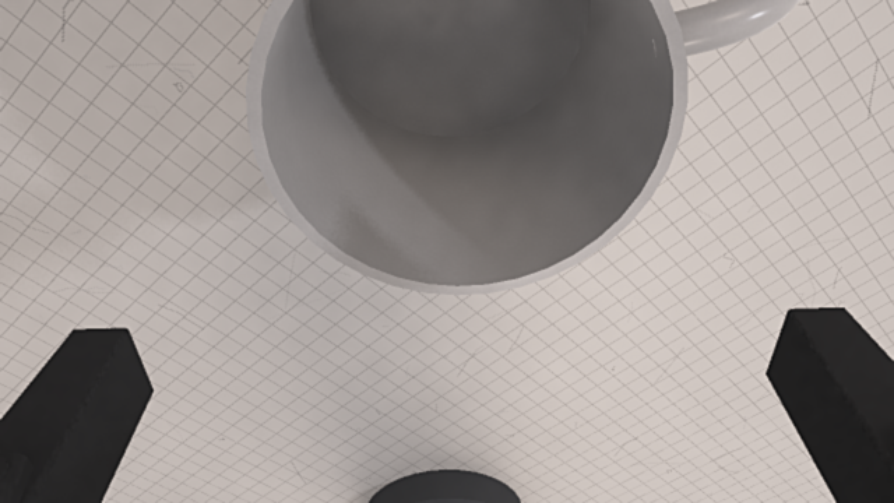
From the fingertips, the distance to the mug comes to 13.0 cm.
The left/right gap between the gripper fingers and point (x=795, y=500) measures 20.0 cm right.
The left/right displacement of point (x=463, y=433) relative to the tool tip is 0.7 cm right.
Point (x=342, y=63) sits 13.1 cm from the gripper's fingertips.
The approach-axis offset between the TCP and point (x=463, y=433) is 13.8 cm.
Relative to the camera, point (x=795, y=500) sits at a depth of 38.3 cm.
